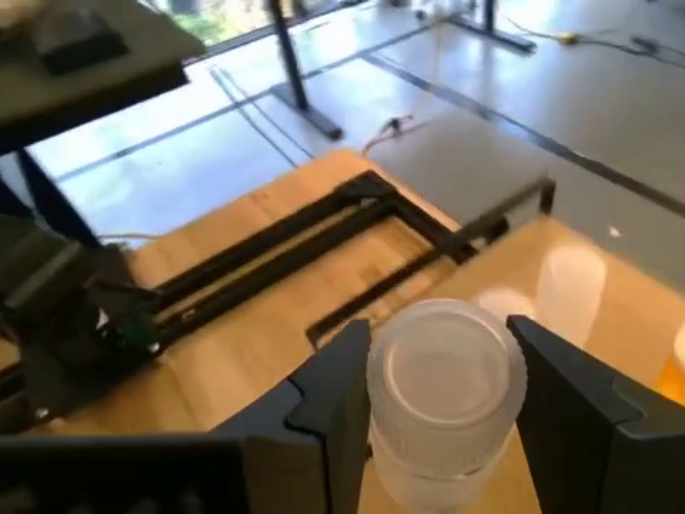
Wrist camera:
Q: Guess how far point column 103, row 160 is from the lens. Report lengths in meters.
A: 2.59 meters
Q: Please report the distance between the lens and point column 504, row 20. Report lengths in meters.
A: 2.98 meters
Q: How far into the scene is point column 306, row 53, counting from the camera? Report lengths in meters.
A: 3.13 meters
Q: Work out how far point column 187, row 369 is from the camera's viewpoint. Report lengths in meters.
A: 0.48 meters
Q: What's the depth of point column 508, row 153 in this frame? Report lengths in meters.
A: 2.01 meters
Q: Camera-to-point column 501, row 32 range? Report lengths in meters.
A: 2.86 meters
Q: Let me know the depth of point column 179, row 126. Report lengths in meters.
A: 2.71 meters
